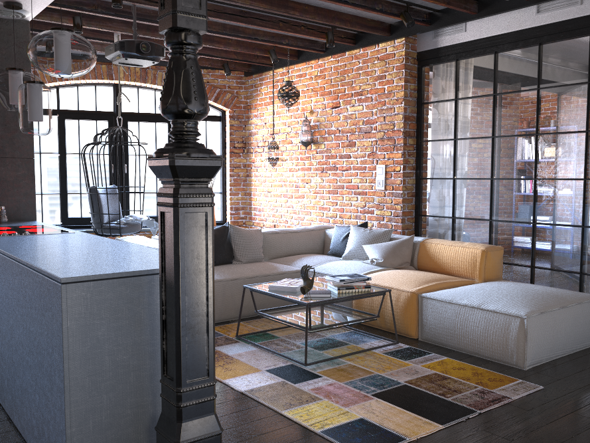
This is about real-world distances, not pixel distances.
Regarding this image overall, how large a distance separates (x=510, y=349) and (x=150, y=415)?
2.37m

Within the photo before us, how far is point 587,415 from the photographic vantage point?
2940mm

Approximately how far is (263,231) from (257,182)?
2.14 m

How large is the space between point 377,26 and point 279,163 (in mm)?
2402

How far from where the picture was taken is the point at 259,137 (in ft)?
26.0

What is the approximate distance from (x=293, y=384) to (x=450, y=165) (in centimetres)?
311

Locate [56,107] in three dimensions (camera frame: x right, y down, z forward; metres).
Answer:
(-16.93, -8.04, 42.21)

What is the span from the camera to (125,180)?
7.97m

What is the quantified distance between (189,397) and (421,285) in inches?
109

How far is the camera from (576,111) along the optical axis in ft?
15.2

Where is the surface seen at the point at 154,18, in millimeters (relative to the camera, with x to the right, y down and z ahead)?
(-1296, -1866, 5477)

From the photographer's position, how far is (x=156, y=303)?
2297 mm

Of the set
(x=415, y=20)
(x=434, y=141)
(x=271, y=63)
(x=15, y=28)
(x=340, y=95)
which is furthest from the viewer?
(x=271, y=63)

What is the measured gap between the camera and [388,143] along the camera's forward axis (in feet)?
19.7

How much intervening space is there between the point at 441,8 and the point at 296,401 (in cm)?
386

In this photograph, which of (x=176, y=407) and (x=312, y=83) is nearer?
(x=176, y=407)

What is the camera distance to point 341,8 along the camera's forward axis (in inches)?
211

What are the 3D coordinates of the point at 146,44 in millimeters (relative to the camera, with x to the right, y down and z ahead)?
(-1234, -1466, 4934)

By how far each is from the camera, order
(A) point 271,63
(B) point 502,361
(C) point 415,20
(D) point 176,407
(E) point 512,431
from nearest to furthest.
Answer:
(D) point 176,407 < (E) point 512,431 < (B) point 502,361 < (C) point 415,20 < (A) point 271,63

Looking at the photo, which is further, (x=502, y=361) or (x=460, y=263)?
(x=460, y=263)

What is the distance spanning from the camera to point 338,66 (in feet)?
21.6

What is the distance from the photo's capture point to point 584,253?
4.63 meters

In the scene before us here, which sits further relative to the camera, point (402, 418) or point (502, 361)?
point (502, 361)
